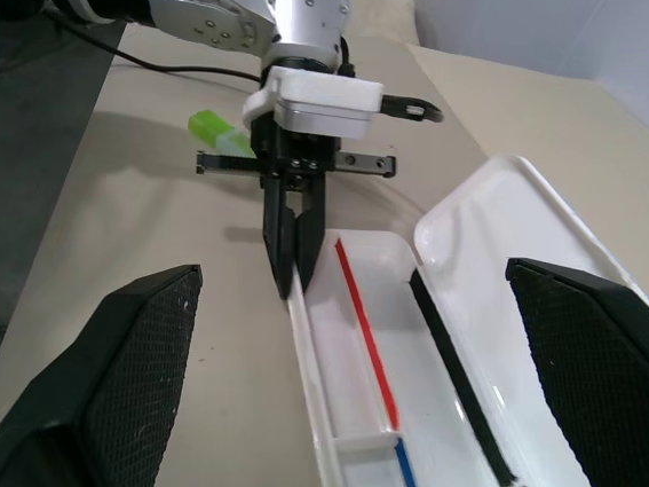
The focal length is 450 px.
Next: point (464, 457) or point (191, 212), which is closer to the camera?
point (464, 457)

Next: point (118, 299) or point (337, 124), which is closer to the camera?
point (118, 299)

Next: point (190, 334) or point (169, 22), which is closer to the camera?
point (190, 334)

